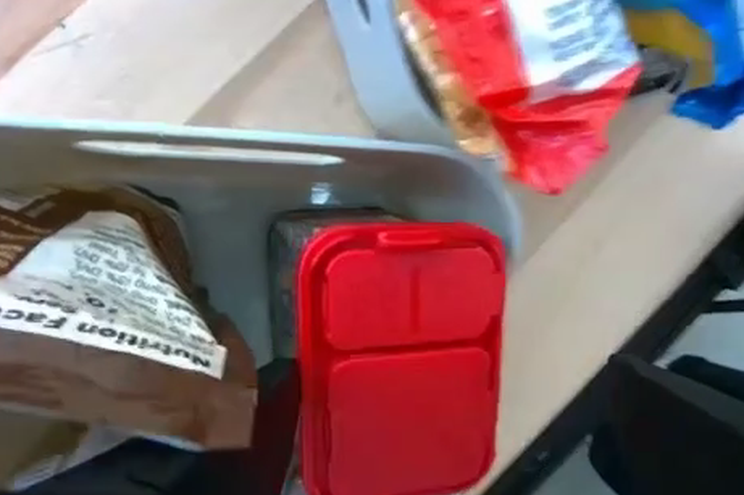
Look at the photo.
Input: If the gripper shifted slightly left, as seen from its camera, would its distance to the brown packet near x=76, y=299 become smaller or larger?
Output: smaller
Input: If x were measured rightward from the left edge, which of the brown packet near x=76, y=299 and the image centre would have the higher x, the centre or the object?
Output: the centre
